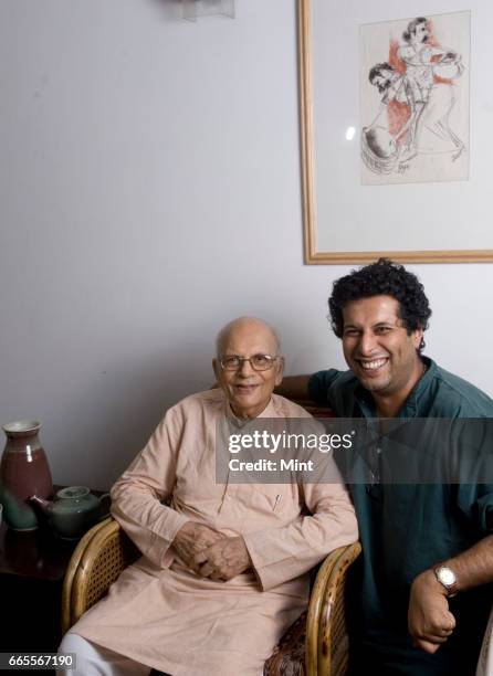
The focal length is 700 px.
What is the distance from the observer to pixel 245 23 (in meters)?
2.25

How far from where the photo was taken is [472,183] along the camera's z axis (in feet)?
6.76

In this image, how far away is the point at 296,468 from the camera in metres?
1.95

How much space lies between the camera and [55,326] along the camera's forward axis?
109 inches

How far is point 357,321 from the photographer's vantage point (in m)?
1.80

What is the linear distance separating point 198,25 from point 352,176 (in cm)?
73

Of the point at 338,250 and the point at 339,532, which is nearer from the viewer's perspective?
the point at 339,532

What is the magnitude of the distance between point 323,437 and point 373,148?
0.89m

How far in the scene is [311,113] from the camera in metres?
2.19

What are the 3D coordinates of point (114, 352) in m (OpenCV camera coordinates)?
(-0.50, 0.06, 2.66)

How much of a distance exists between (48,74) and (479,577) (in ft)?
7.27

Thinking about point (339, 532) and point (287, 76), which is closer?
point (339, 532)

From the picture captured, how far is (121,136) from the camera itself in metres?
2.50

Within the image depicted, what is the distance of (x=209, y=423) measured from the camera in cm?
206

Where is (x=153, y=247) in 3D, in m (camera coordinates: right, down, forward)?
(-0.33, -0.32, 2.52)

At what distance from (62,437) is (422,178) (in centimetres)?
171

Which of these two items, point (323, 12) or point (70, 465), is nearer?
point (323, 12)

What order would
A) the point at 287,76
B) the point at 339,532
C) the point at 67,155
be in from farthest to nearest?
the point at 67,155 > the point at 287,76 > the point at 339,532

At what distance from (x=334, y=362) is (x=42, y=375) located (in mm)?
1222

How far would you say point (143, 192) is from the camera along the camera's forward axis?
2.50 metres

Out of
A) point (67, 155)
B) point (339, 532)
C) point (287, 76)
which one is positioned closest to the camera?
point (339, 532)

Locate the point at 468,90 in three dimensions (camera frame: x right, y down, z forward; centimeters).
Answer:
(63, -71, 202)

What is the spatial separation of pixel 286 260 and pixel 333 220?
206 millimetres
